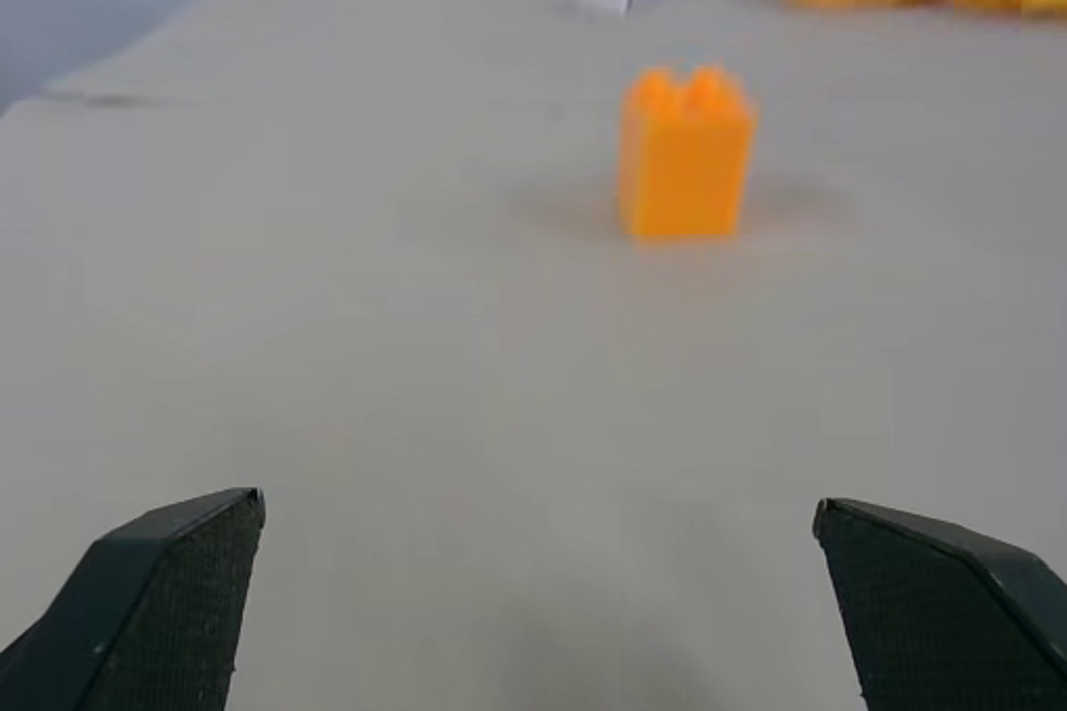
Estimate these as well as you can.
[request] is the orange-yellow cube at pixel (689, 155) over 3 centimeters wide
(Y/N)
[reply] Y
